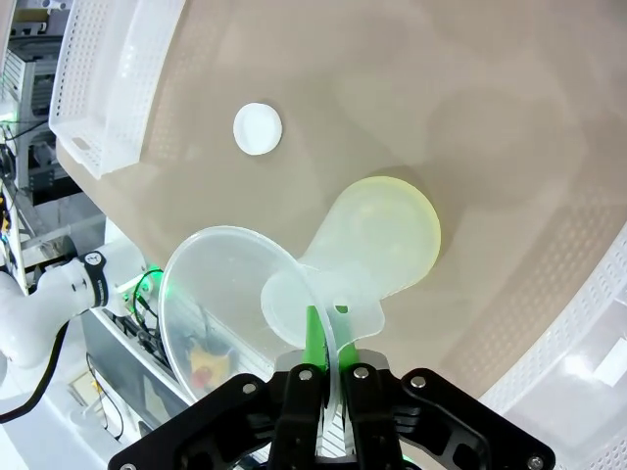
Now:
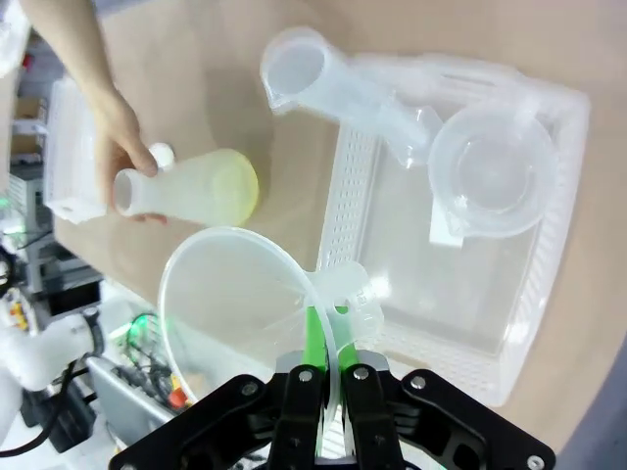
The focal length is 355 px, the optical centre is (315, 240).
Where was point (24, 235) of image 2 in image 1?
[16, 124]
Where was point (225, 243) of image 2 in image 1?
moved
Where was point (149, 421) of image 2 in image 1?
[144, 376]
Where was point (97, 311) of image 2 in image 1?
[102, 260]
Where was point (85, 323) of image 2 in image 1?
[87, 277]
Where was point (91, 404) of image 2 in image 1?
hidden
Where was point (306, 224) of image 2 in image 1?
[475, 310]
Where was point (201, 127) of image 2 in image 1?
[346, 106]
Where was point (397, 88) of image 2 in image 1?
out of view
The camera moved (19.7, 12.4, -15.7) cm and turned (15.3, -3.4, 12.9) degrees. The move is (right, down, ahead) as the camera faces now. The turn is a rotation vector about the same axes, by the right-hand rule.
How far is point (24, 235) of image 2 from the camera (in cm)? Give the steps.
In image 1: (16, 124)
Lens distortion: too large to triangulate
Estimated depth ≈ 135.2 cm
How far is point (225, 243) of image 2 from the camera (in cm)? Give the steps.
In image 1: it moved, so can't triangulate
Estimated depth ≈ 16.2 cm
